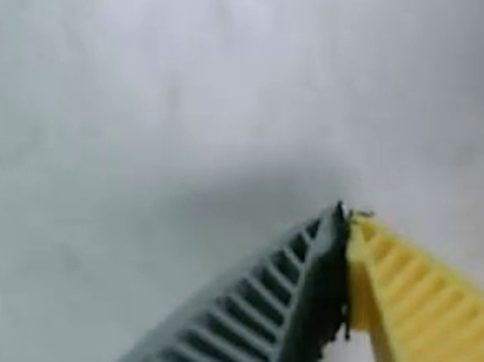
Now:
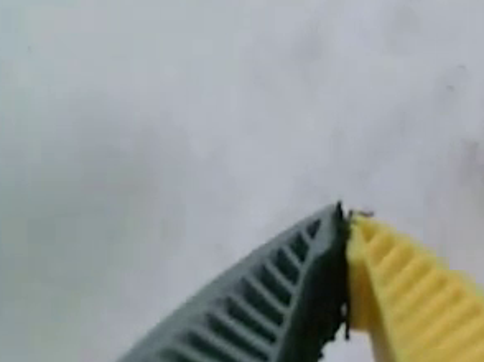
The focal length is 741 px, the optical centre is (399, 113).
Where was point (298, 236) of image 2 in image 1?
on the gripper
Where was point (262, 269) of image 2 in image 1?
on the gripper
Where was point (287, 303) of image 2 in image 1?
on the gripper
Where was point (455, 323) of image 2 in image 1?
on the gripper
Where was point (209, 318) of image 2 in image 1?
on the gripper
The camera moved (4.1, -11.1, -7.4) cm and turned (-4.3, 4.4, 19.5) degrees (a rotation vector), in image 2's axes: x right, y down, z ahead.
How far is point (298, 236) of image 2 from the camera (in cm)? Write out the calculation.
Match in image 1: it moves with the camera, so can't triangulate
Depth ≈ 12.0 cm
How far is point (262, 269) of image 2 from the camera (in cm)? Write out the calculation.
Match in image 1: it moves with the camera, so can't triangulate
Depth ≈ 11.1 cm
